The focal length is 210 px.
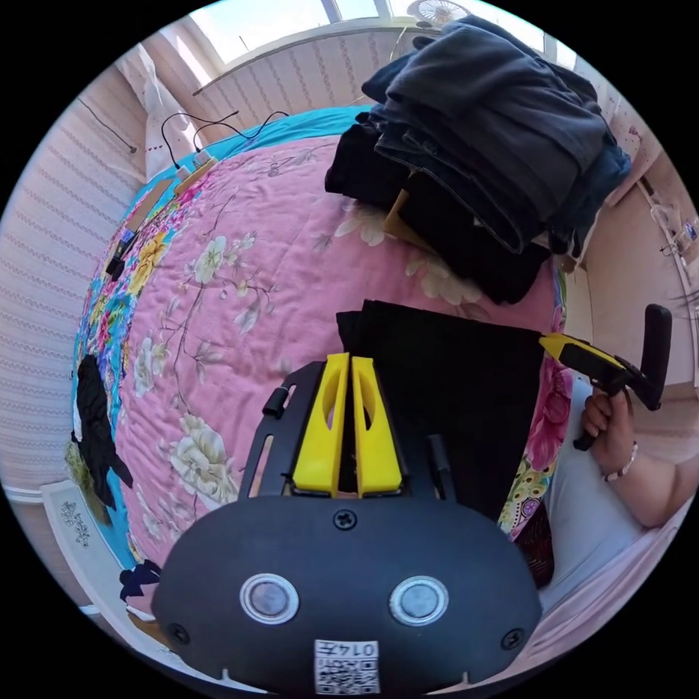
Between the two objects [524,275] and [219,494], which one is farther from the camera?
[219,494]

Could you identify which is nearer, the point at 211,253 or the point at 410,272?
the point at 410,272

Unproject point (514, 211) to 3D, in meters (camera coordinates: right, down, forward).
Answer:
(0.146, -0.124, 0.128)

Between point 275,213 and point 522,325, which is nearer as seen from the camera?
point 522,325

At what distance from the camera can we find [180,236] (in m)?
0.419

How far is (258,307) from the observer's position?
31.2 cm

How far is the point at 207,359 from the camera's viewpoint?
0.313 m

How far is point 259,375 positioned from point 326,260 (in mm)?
196

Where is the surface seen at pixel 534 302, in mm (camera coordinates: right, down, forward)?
(269, -70, 231)

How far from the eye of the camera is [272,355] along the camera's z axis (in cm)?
28.8

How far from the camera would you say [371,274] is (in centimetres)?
27.9

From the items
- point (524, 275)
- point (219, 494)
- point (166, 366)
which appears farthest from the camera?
point (166, 366)

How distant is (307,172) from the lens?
36.2 centimetres

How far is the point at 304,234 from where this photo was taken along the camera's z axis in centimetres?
32.3

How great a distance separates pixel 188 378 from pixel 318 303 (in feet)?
0.894

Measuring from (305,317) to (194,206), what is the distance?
580 mm

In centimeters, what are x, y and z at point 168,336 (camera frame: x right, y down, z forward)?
(-37.4, -2.9, 33.9)

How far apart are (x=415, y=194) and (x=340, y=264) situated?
143 millimetres

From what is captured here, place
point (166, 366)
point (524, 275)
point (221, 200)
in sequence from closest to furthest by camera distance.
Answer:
point (524, 275), point (166, 366), point (221, 200)

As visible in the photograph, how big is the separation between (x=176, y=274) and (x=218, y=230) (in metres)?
0.142

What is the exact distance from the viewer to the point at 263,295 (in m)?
0.314

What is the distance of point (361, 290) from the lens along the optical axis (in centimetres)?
27.7

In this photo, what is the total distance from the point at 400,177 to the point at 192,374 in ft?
1.454
